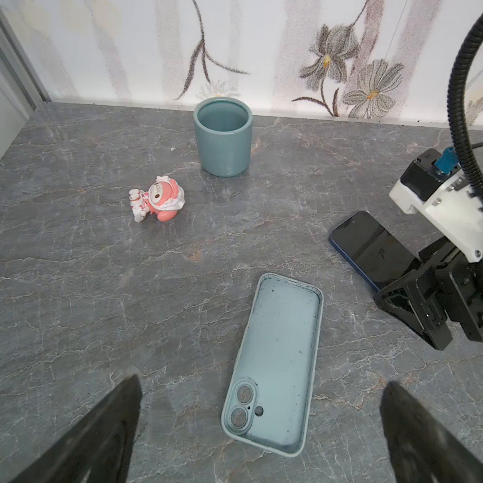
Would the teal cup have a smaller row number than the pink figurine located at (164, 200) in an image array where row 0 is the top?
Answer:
yes
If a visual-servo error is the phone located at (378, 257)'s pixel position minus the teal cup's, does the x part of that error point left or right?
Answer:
right
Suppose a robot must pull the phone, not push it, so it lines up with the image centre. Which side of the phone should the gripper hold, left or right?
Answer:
left
